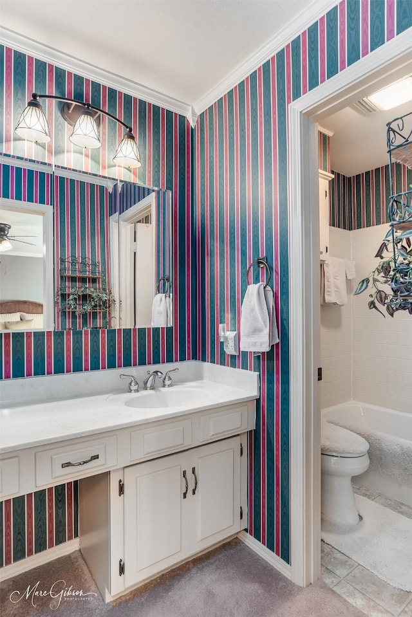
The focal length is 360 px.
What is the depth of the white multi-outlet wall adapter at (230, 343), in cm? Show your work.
Opposite edges: (231, 331), (231, 355)
True size ≈ 13.8 cm
Apparent size = 355 − 331 = 24 px
Depth = focal length × true size ÷ apparent size = 360 × 13.8 ÷ 24 = 207.0 cm
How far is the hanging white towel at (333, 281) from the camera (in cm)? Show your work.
Opposite edges: (333, 257), (334, 304)
True size ≈ 38.8 cm
Apparent size = √((334 − 333)² + (304 − 257)²) = 47 px
Depth = focal length × true size ÷ apparent size = 360 × 38.8 ÷ 47 = 297.2 cm
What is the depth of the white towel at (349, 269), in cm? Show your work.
Opposite edges: (346, 259), (349, 280)
True size ≈ 18.6 cm
Apparent size = √((349 − 346)² + (280 − 259)²) = 21 px
Depth = focal length × true size ÷ apparent size = 360 × 18.6 ÷ 21 = 318.9 cm
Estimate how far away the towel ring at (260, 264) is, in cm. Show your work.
Opposite edges: (264, 256), (264, 287)
True size ≈ 15.9 cm
Apparent size = 287 − 256 = 31 px
Depth = focal length × true size ÷ apparent size = 360 × 15.9 ÷ 31 = 184.6 cm
